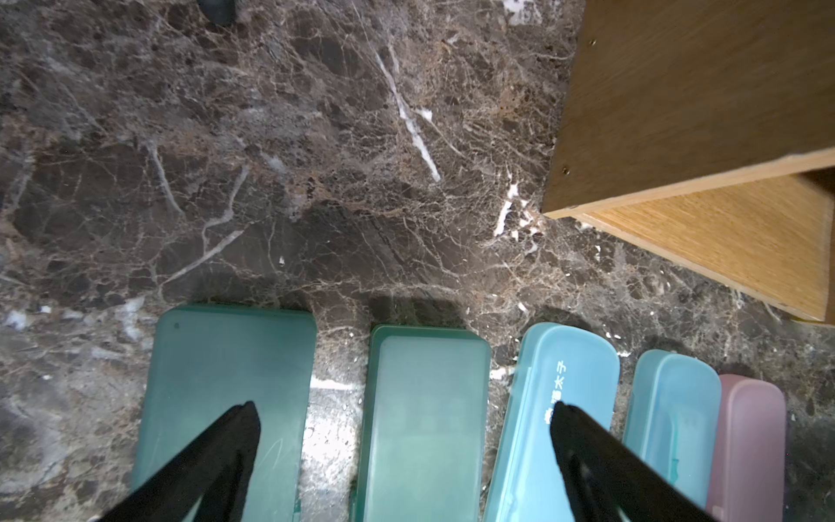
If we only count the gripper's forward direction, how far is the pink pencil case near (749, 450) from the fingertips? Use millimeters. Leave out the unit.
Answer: 100
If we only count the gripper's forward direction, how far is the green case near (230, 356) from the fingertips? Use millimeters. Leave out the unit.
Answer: 38
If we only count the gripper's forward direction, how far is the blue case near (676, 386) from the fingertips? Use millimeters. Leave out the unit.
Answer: 92
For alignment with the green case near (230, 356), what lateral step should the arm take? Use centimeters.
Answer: 8.3 left
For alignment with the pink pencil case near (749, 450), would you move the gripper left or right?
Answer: right
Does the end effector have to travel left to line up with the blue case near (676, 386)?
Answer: no
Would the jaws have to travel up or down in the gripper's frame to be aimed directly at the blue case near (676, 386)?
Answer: down
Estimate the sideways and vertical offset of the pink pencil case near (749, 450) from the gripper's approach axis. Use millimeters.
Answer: 310 right / 183 down
